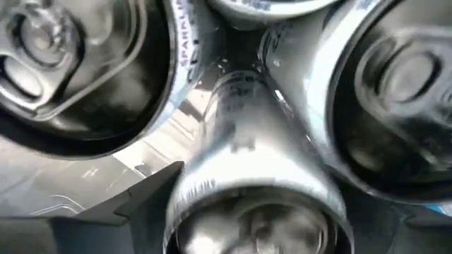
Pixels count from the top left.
The silver-topped soda can at <256, 203> within 0.07 m of the fingers' ends?
yes
